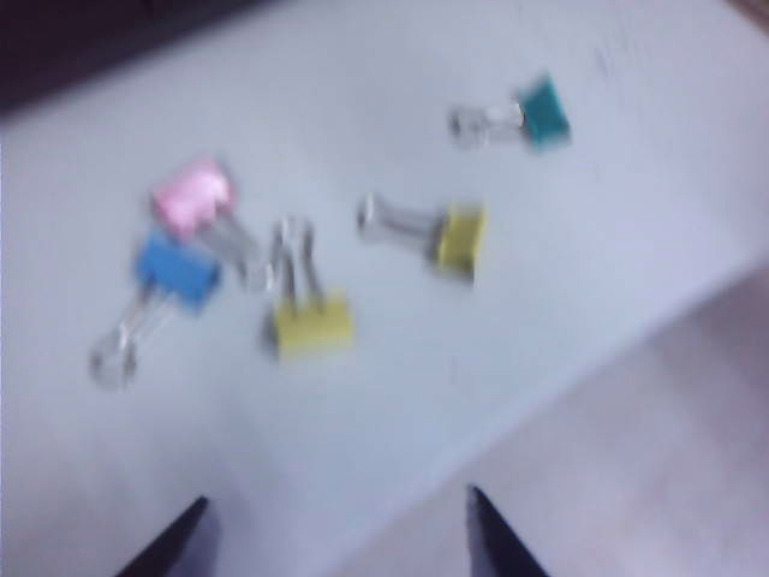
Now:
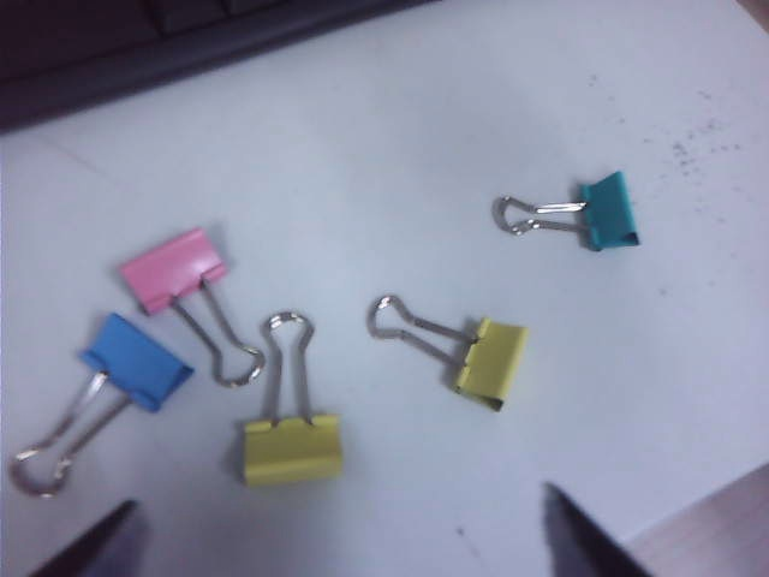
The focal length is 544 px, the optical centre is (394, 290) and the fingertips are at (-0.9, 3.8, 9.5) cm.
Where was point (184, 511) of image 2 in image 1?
[234, 381]
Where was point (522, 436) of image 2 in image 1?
[493, 295]
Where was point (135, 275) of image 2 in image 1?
[163, 200]
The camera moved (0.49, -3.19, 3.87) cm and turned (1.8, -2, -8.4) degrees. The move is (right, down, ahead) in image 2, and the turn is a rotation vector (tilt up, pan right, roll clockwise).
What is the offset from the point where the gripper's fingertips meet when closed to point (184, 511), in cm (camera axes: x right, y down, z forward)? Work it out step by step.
Match in image 1: (234, 381)
Lens distortion: small
Corrected for the turn = (234, 381) rotated by (-1.8, 2, 8.4) degrees = (241, 375)
Disparity in y = 375 - 511 = -136 px
Pixels from centre = 375 - 290 = 85 px
Depth = (focal length * move down - pixels from centre * move ahead) / disparity = (544 * (-3.19) - 85 * 3.87) / (-136) = (-1735.36 - 328.95) / (-136) = -2064.31 / (-136) = 15.2 cm
Right of the camera = (x - centre x) * depth / focal length = (184 - 394) * 15.2 / 544 = -5.9 cm
Down from the camera = (y - centre y) * depth / focal length = (511 - 290) * 15.2 / 544 = 6.2 cm
Offset = (right, down, depth) - fingertips = (-5.9, 6.2, 15.2) - (-0.9, 3.8, 9.5) = (-5.0, 2.4, 5.7) cm
Would the fingertips close on that exact spot? no
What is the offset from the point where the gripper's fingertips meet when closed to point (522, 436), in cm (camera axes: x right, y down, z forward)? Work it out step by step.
Match in image 1: (493, 295)
Lens distortion: small
Corrected for the turn = (493, 295) rotated by (-1.8, 2, 8.4) degrees = (510, 328)
Disparity in y = 328 - 436 = -108 px
Pixels from centre = 328 - 290 = 38 px
Depth = (focal length * move down - pixels from centre * move ahead) / disparity = (544 * (-3.19) - 38 * 3.87) / (-108) = (-1735.36 - 147.06) / (-108) = -1882.42 / (-108) = 17.4 cm
Right of the camera = (x - centre x) * depth / focal length = (522 - 394) * 17.4 / 544 = 4.1 cm
Down from the camera = (y - centre y) * depth / focal length = (436 - 290) * 17.4 / 544 = 4.7 cm
Offset = (right, down, depth) - fingertips = (4.1, 4.7, 17.4) - (-0.9, 3.8, 9.5) = (5.0, 0.9, 7.9) cm
Would the fingertips close on that exact spot? no
